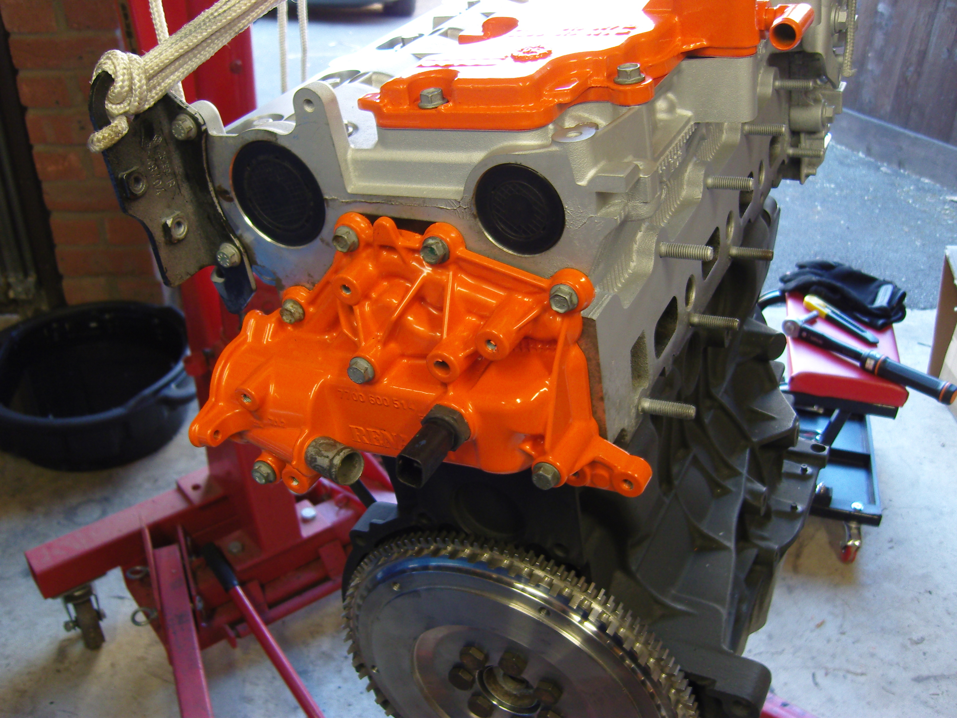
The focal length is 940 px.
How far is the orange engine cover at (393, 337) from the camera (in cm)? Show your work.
Edge pixels: (192, 441), (615, 444)
Actual span ≈ 20.1 cm
Apparent span = √((615 - 192)² + (444 - 441)²) = 423 px
Distance = focal length · actual span / apparent span = 940 · 20.1 / 423 = 44.7 cm
